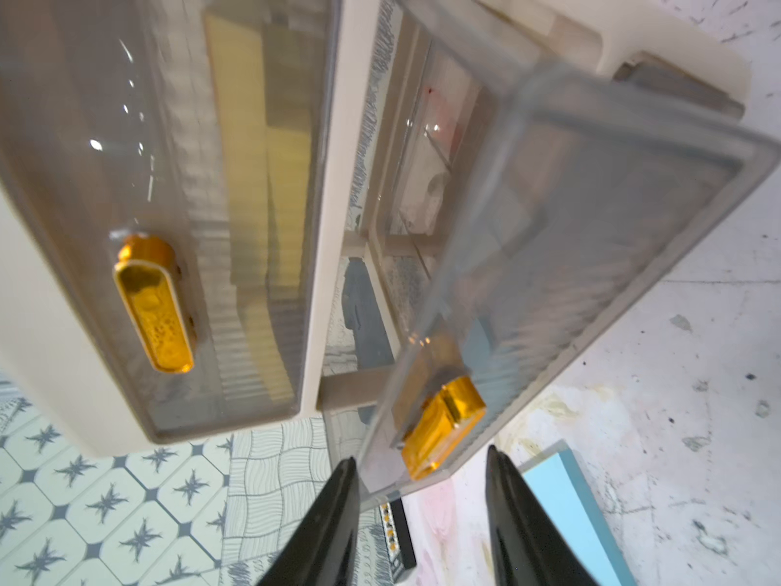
**Question:** Compute the distance along the gripper's forward axis from the finger tips to the gold handles. Answer in m.
**Answer:** Approximately 0.030 m.

**Question:** How far left/right must the TCP travel to sit in line with the gold handles? Answer in m.
**Answer:** Estimate: 0.087 m left.

**Question:** Gripper vs the gold handles in the camera picture: move up or move down to point straight at it?
**Answer:** Up.

